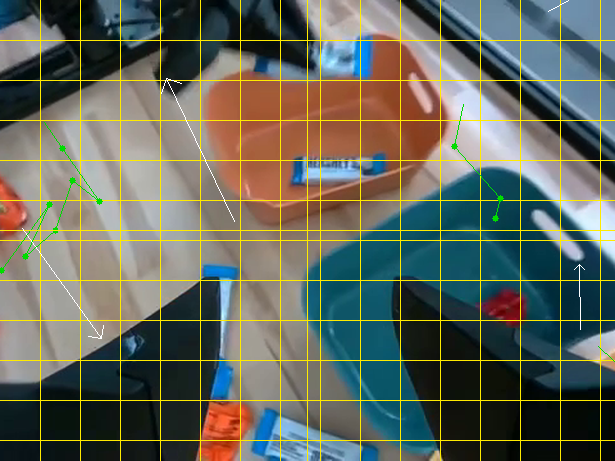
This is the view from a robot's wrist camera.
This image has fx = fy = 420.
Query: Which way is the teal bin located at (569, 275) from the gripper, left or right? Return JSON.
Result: {"result": "right"}
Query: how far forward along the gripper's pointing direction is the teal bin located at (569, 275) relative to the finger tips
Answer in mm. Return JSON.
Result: {"result_mm": 192}
